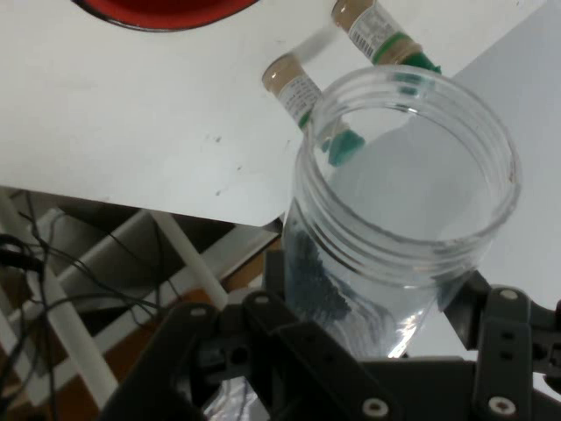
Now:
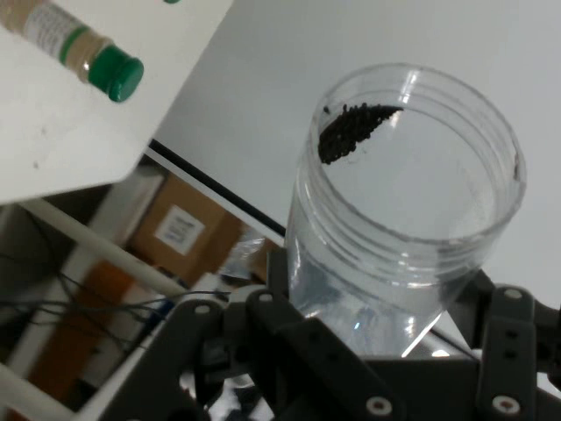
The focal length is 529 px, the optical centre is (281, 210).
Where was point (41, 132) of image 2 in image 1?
[237, 168]
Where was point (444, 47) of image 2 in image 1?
out of view
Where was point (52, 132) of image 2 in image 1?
[242, 171]
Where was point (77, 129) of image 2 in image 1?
[259, 174]
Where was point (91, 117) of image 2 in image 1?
[272, 168]
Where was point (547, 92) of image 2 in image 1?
out of view
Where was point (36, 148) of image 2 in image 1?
[226, 179]
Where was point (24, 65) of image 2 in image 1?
[257, 114]
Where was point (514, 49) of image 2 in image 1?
out of view
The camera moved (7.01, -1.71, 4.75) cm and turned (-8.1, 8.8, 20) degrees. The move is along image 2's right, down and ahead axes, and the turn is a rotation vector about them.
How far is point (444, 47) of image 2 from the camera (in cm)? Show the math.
Same point in image 1: out of view, so can't triangulate
Estimated depth ~ 97.5 cm
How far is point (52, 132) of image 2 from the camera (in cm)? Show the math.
Same point in image 1: (242, 171)
Lens distortion: small
Without the rotation = (242, 171) rotated by (8.1, -8.8, -20) degrees = (134, 125)
Disparity in x = 134 - 52 = 82 px
Pixels from centre = 134 - 281 = -147 px
Depth = (focal length * move right - pixels from centre * move ahead) / disparity = (529 * 7.01 - (-147) * 4.75) / 82 = (3708.29 - (-698.25)) / 82 = 4406.54 / 82 = 53.7 cm
